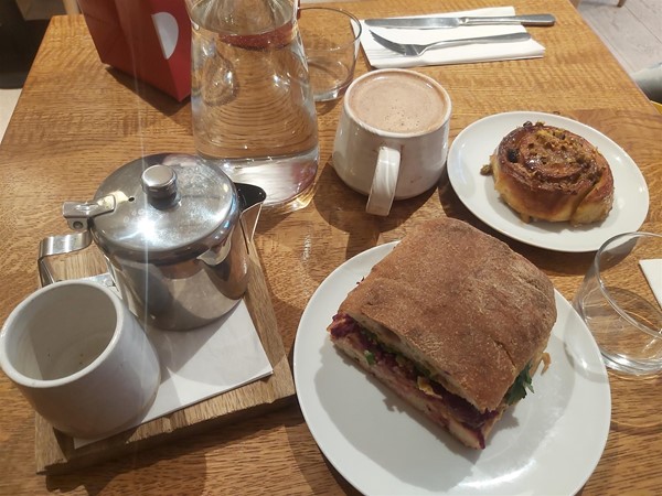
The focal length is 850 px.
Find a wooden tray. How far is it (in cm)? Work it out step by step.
Pixel: (183, 418)
Edge pixels: (35, 444), (278, 338)
Size in pixels = sqrt((278 - 35)^2 + (444 - 338)^2) = 265 px
True size ≈ 18.4 cm
Distance from the camera = focal length * true size / size in pixels = 850 * 18.4 / 265 = 59.0 cm
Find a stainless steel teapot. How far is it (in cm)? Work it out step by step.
Pixel: (167, 237)
Edge pixels: (63, 213), (246, 255)
Size in pixels = sqrt((246 - 63)^2 + (255 - 213)^2) = 188 px
True size ≈ 12.6 cm
Distance from the camera = focal length * true size / size in pixels = 850 * 12.6 / 188 = 57.0 cm
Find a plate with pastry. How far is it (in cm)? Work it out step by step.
Pixel: (546, 180)
Edge pixels: (449, 151), (648, 208)
Size in pixels = sqrt((648 - 449)^2 + (208 - 151)^2) = 207 px
True size ≈ 17.6 cm
Distance from the camera = focal length * true size / size in pixels = 850 * 17.6 / 207 = 72.3 cm
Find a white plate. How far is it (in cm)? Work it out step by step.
Pixel: (544, 233)
Edge pixels: (449, 158), (646, 215)
Size in pixels = sqrt((646 - 449)^2 + (215 - 158)^2) = 205 px
True size ≈ 17.9 cm
Distance from the camera = focal length * true size / size in pixels = 850 * 17.9 / 205 = 74.2 cm
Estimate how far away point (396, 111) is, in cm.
71.0
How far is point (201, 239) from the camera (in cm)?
55.6
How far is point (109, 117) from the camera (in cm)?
81.0
